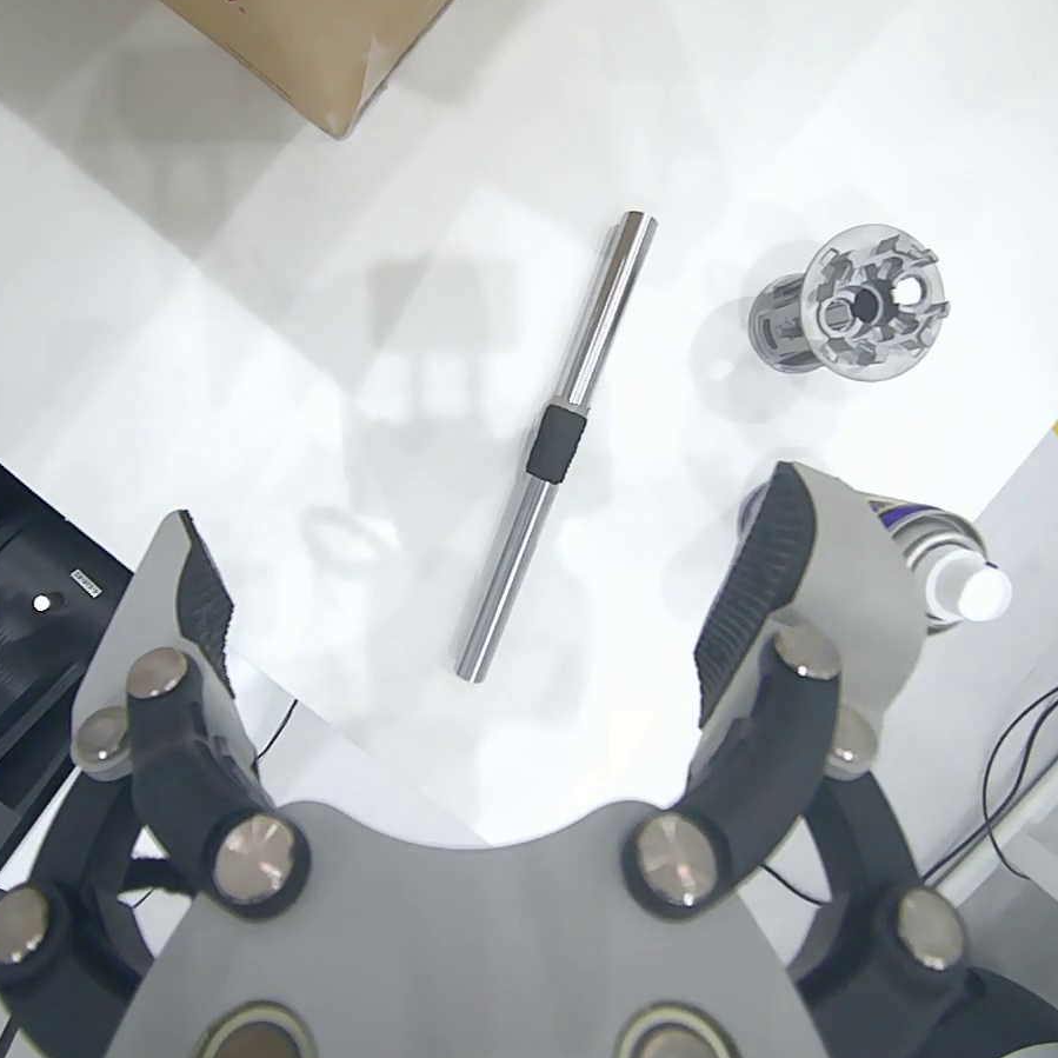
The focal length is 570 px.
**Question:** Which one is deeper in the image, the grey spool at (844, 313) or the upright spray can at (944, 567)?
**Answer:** the grey spool

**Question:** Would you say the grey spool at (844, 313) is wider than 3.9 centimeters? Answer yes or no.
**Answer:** yes

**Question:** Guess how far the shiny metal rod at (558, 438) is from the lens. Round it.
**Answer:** ~25 centimeters

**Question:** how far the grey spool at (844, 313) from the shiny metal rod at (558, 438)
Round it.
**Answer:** ~12 centimeters

